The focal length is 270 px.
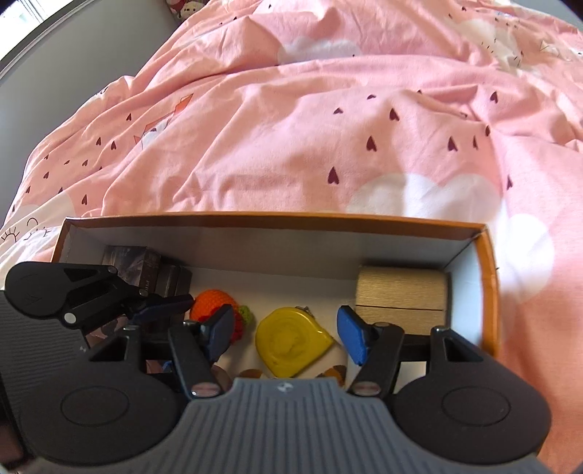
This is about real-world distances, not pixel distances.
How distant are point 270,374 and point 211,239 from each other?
118 millimetres

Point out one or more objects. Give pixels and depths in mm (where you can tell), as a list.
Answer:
- red flower [215, 302]
- pink duvet [328, 128]: 232 mm
- orange-rimmed white box [277, 219]: 134 mm
- tan box [400, 295]: 155 mm
- dark box [145, 266]: 210 mm
- yellow tape measure [291, 339]: 197 mm

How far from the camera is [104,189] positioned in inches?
12.49

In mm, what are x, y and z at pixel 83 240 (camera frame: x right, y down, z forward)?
(-182, -5, 197)

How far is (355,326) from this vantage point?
106mm

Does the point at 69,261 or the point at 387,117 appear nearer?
the point at 69,261

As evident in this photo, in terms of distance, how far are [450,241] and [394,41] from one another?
0.34m

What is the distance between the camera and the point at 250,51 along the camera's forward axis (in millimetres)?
361

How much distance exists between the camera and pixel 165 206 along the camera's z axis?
11.20 inches

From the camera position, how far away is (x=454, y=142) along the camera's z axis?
19.8cm

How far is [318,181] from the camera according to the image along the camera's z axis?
0.23 m

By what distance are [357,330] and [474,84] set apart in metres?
0.31

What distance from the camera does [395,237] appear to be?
131 millimetres

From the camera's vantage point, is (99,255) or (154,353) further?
(99,255)

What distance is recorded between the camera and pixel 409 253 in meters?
0.15

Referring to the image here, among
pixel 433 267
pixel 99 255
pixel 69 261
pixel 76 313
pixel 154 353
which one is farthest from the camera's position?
pixel 99 255

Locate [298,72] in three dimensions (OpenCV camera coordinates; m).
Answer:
(0.018, -0.258, 0.347)

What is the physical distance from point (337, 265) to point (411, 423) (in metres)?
0.15
